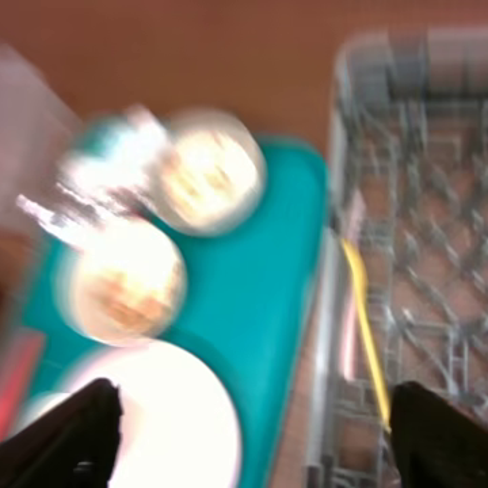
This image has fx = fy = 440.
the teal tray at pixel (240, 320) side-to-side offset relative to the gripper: left by 1.4 cm
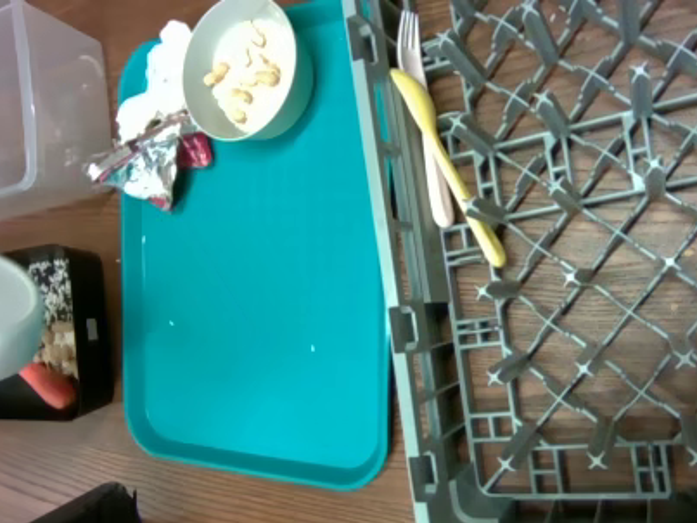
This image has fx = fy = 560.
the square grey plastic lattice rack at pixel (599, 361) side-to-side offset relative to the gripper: right by 13.7 cm
